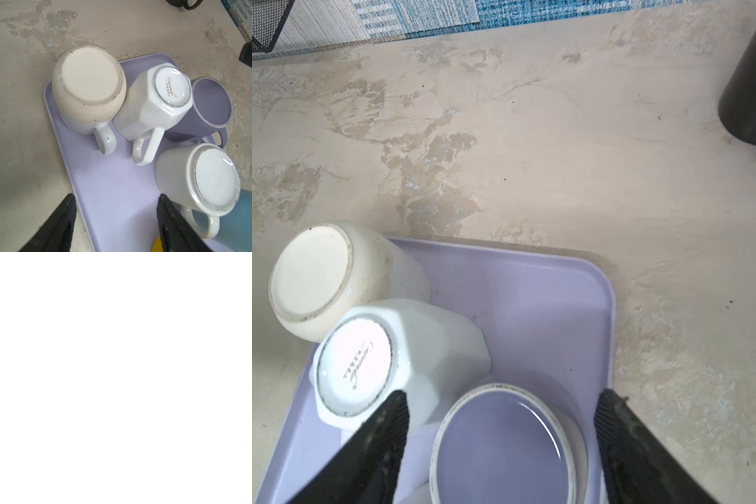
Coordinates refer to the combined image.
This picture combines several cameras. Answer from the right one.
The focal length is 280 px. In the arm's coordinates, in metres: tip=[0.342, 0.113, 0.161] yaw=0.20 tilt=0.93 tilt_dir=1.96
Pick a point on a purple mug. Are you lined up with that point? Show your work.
Purple mug: at (496, 445)
Going straight down, the gripper lands at: (527, 403)
Error right in the image: about -0.017 m
Error up in the image: about -0.018 m
Image right, in the arm's axes = (cos(yaw), sin(yaw)) = (cos(0.20), sin(0.20)) = (0.980, 0.199)
Image up, in the arm's axes = (-sin(yaw), cos(yaw)) = (-0.199, 0.980)
Move = error right * image right + error up * image up = -0.017 * (0.980, 0.199) + (-0.018) * (-0.199, 0.980) = (-0.013, -0.021) m
New position = tip + move = (0.342, 0.113) + (-0.013, -0.021) = (0.329, 0.092) m
Distance to move = sqrt((-0.013)^2 + (-0.021)^2) = 0.025 m
Lined up (within 0.02 m)? 0.025 >= 0.02, so no
